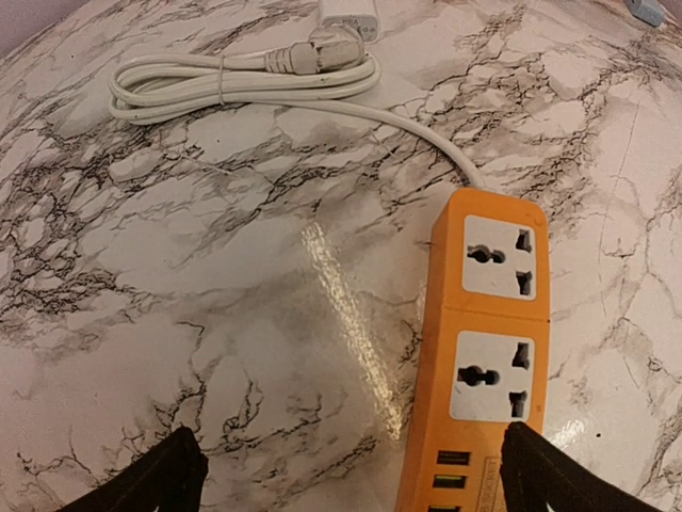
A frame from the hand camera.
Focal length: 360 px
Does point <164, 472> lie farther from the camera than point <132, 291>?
No
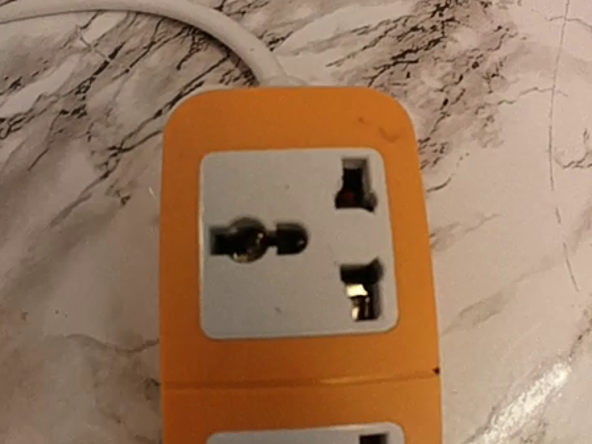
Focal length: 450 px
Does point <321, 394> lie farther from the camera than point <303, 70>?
No
